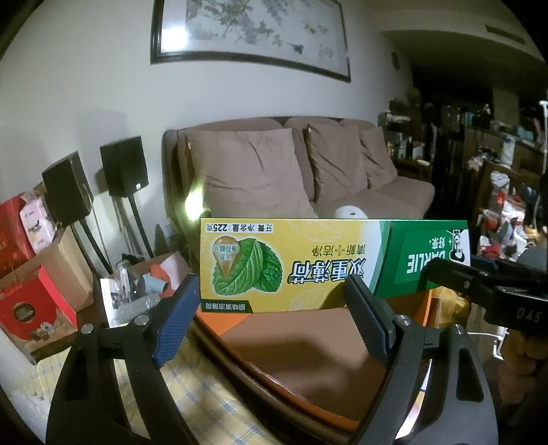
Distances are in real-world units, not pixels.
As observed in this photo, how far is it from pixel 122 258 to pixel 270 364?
0.908m

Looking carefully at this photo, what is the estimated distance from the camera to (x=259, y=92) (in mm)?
1118

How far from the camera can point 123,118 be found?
2.344ft

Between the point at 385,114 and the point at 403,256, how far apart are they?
8.927 feet

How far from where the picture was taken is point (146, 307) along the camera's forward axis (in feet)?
1.568

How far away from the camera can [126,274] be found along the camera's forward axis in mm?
569

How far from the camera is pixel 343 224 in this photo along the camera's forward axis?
0.120 metres

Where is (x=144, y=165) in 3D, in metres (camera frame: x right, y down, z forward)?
(-0.526, -0.226, 0.735)

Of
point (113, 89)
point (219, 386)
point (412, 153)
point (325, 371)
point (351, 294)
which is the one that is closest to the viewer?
point (351, 294)

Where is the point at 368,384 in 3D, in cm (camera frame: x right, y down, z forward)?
(13.7, 23.5, 20.8)

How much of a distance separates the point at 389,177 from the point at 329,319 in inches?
61.90

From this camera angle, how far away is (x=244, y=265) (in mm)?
113

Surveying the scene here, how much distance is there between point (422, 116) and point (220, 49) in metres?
2.722

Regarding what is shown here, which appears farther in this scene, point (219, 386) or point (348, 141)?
point (348, 141)

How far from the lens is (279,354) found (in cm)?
28.3

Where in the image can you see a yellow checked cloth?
(206,404)

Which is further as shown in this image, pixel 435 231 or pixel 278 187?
pixel 278 187

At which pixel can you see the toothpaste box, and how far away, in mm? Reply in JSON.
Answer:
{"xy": [307, 263], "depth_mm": 115}

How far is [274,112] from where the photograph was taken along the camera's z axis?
1.227m

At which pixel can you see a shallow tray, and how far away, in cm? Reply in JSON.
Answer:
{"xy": [233, 322], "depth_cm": 34.2}

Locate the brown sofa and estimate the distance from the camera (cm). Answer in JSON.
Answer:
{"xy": [341, 177], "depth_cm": 124.1}
